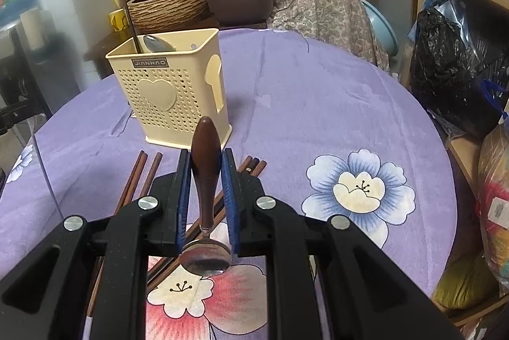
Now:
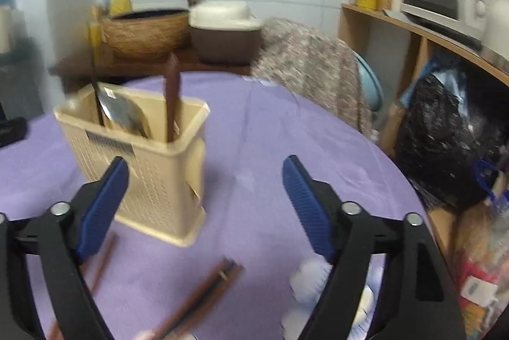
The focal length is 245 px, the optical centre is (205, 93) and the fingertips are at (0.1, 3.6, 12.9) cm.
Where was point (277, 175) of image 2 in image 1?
[290, 95]
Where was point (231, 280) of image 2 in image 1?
[256, 173]
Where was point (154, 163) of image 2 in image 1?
[181, 66]
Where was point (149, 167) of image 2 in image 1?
[179, 72]
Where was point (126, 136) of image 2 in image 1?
[160, 53]
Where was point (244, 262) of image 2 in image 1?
[266, 159]
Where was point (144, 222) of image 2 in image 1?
[181, 134]
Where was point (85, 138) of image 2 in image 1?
[131, 65]
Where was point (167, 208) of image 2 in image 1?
[197, 110]
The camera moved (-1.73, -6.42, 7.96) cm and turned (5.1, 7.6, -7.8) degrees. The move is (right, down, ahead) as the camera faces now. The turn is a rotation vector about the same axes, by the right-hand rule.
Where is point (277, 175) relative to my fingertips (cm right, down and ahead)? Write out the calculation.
In image 1: (290, 95)
Lens distortion: too large to triangulate
Depth ≈ 33.4 cm
Right of the camera ≈ 10.5 cm
Down from the camera ≈ 11.9 cm
From the fingertips = (right, down, depth) - fingertips = (10.5, 11.9, 33.4) - (0.1, 3.6, 12.9) = (10.4, 8.3, 20.5) cm
If I closed now, would that point be between the fingertips? no
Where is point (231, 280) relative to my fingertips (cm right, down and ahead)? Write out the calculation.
In image 1: (256, 173)
Lens distortion: too large to triangulate
Depth ≈ 19.5 cm
Right of the camera ≈ 2.6 cm
Down from the camera ≈ 19.0 cm
From the fingertips = (right, down, depth) - fingertips = (2.6, 19.0, 19.5) - (0.1, 3.6, 12.9) = (2.5, 15.4, 6.6) cm
If I closed now, would that point be between the fingertips? no
